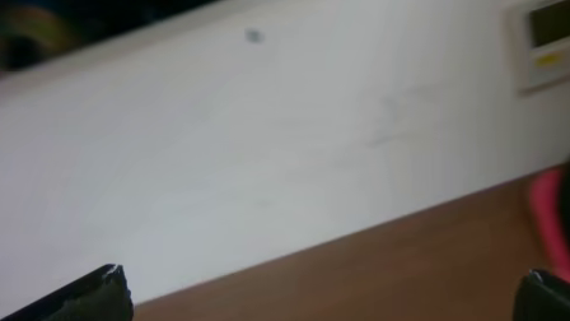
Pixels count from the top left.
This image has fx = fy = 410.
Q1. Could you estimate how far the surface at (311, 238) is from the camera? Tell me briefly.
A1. About 0.66 m.

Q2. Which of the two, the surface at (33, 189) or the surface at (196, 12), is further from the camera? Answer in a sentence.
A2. The surface at (33, 189) is the more distant one.

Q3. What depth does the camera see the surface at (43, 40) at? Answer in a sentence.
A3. The depth is 0.57 m.

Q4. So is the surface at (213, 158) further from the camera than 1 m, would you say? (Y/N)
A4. N

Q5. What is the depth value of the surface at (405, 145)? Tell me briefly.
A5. Maybe 0.60 m.

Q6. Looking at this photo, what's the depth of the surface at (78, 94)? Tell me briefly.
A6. 0.59 m or so.

